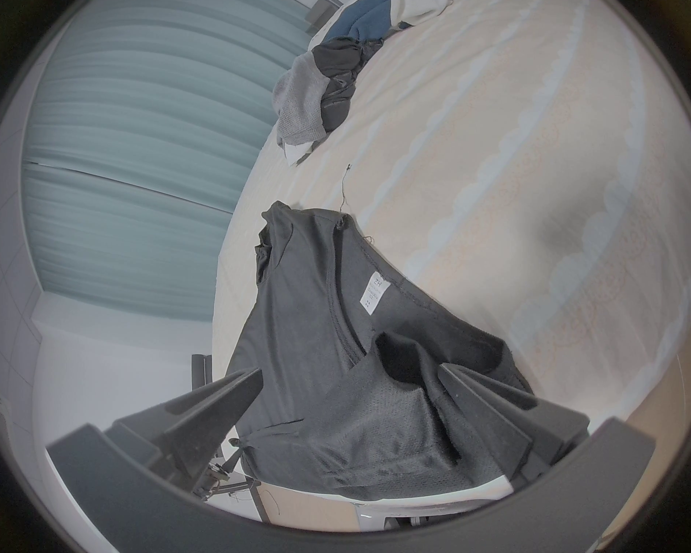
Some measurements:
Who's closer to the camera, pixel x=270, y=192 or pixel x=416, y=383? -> That would be pixel x=416, y=383.
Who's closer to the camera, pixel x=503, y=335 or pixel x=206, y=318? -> That would be pixel x=503, y=335.
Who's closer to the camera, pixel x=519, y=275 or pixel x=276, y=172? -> That would be pixel x=519, y=275.
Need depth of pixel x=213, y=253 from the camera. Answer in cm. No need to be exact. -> Roughly 159 cm from the viewpoint.
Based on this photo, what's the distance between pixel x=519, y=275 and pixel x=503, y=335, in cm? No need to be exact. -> They're about 3 cm apart.
